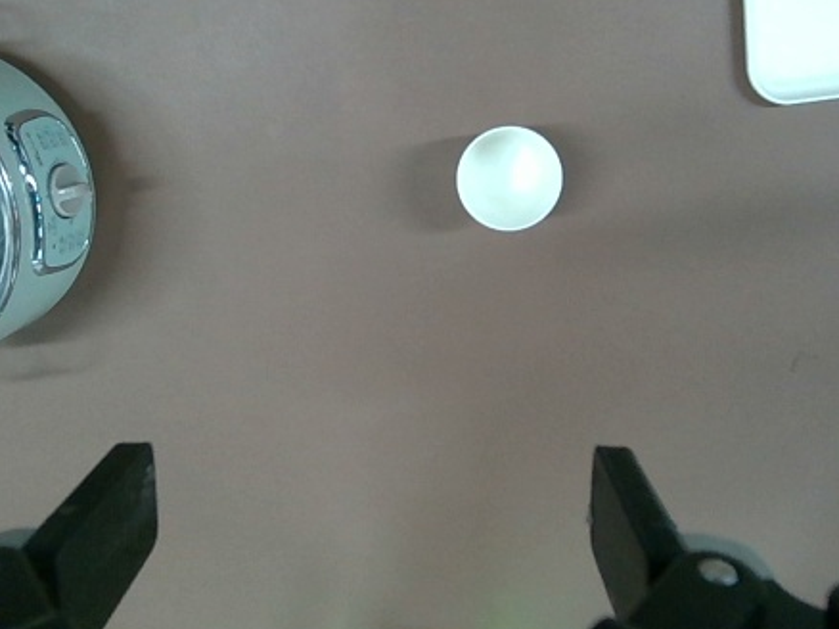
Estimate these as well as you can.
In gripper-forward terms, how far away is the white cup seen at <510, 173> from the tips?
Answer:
43.0 cm
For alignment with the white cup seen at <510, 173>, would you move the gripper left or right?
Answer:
right
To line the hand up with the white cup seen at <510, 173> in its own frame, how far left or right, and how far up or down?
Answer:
right by 8.1 cm, up by 5.0 cm
